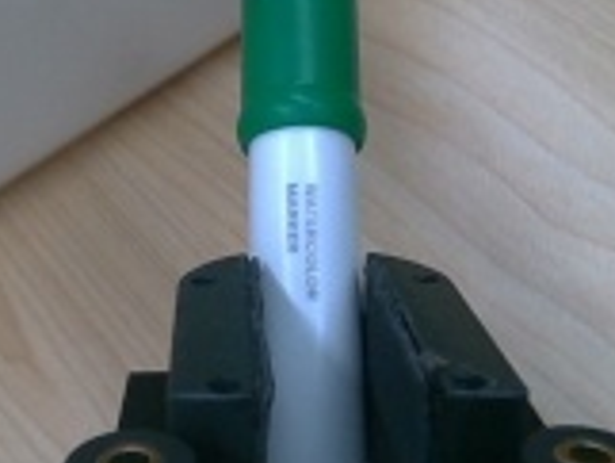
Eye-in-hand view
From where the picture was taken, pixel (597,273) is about 0.185 m away.
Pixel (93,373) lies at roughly 0.181 m from the camera.
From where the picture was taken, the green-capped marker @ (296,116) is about 0.113 m away.
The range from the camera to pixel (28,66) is 0.161 m.
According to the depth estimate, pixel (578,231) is 0.189 m from the camera.
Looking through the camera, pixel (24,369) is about 0.182 m away.
